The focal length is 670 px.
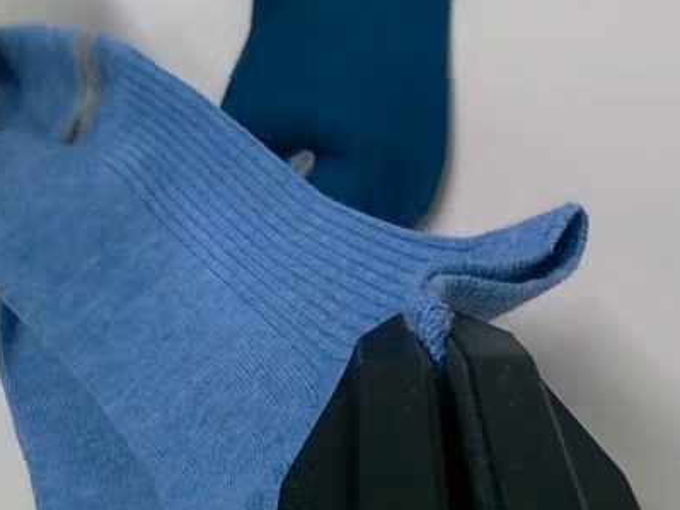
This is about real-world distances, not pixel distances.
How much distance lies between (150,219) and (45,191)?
44 mm

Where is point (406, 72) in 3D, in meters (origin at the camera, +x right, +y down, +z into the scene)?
(0.023, -0.062, 0.230)

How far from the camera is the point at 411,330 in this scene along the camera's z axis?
0.280 feet

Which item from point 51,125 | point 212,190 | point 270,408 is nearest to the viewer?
point 270,408

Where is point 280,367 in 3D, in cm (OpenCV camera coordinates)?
(-1.2, 2.2, 13.3)

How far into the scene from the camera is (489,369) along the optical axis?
0.072 m

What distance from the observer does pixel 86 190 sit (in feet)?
0.631

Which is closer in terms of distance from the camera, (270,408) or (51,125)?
(270,408)

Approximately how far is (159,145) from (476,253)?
0.111 meters

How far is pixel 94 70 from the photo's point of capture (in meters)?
0.200

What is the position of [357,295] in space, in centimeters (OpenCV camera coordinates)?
(0.3, 0.8, 12.3)

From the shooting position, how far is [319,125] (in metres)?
0.219

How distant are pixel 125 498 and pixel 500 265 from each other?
111 millimetres

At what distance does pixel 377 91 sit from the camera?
0.226m

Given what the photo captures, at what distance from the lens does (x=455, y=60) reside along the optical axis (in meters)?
0.236

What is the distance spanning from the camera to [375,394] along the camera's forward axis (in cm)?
7.0

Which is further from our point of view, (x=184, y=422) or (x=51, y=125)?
(x=51, y=125)

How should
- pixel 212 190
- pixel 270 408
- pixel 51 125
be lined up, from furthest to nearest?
pixel 51 125
pixel 212 190
pixel 270 408

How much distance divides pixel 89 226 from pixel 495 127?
0.418 feet

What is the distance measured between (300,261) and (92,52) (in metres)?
0.109

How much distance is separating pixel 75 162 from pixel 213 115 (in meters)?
0.051

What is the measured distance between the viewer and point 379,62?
235 mm
